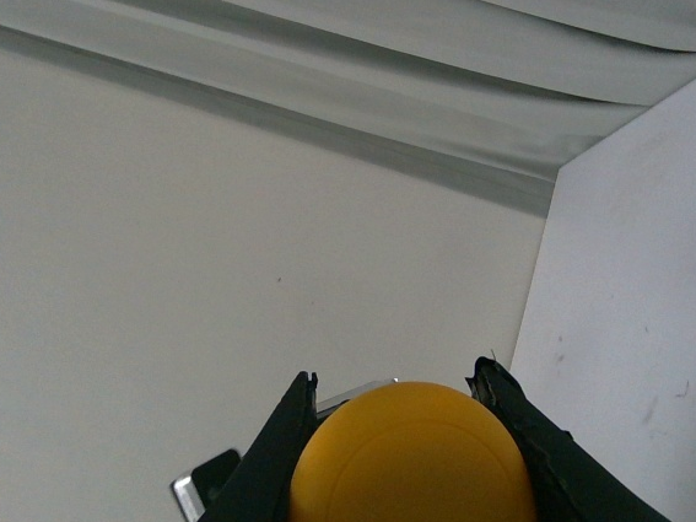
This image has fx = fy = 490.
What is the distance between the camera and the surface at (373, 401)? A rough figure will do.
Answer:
Approx. 8 cm.
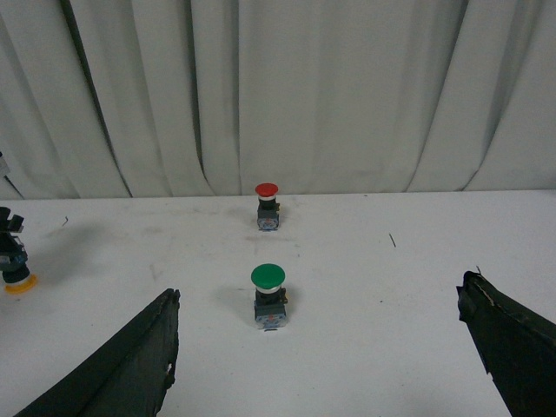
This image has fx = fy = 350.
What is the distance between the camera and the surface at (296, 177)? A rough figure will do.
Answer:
Approx. 68 cm.
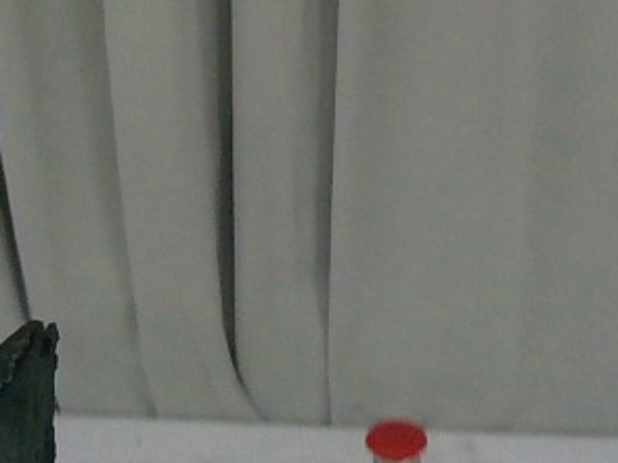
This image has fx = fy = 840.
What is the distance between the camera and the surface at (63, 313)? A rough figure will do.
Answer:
Approx. 65 cm.
